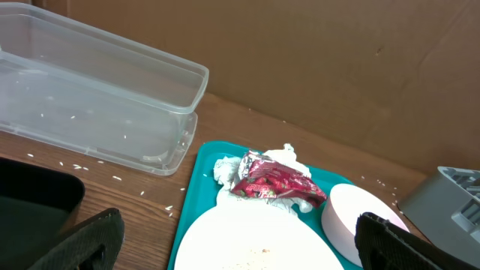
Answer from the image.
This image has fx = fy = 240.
Estimate the straight-line distance from the gripper tips to the teal tray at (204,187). (in metres) -> 0.244
How far away along the pointing direction is the smooth off-white bowl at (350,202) from the gripper fingertips? (in metres) -> 0.190
I'm aiming for the smooth off-white bowl: left or right from here? -> right
